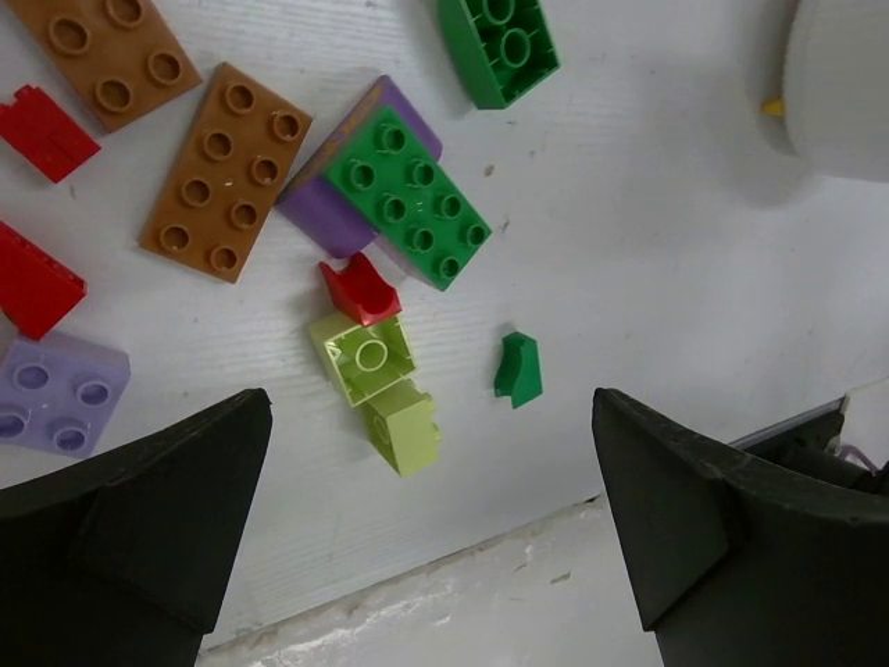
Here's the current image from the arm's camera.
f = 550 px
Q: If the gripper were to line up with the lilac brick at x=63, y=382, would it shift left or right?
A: Left.
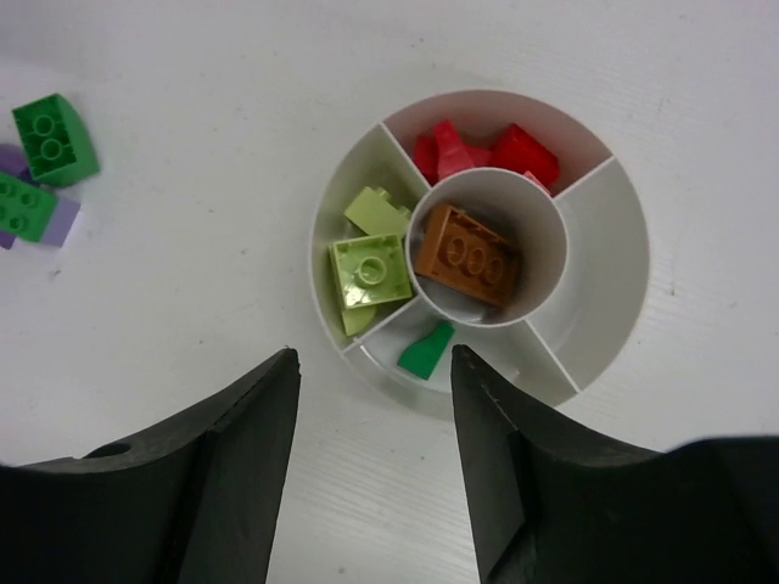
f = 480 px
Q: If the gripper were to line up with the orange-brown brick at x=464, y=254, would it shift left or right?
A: Right.
